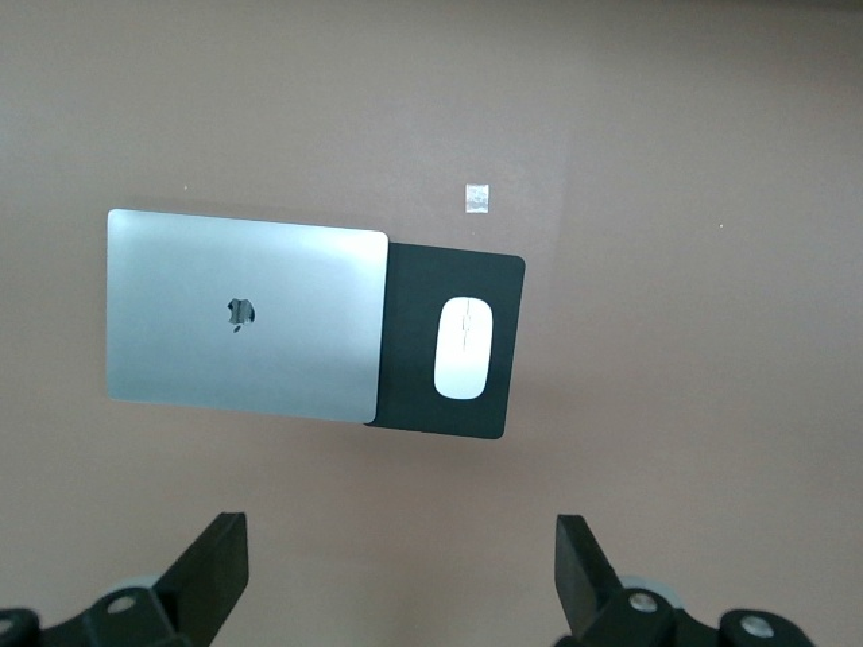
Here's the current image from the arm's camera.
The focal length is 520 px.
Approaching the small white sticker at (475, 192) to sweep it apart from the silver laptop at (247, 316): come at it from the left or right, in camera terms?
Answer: Left
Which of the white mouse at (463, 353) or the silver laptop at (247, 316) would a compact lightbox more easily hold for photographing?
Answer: The white mouse
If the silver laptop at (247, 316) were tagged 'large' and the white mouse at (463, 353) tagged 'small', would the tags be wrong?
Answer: No
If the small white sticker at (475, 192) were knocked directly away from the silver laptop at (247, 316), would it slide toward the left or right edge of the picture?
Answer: Right
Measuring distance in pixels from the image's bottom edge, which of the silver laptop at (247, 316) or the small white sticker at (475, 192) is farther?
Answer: The small white sticker
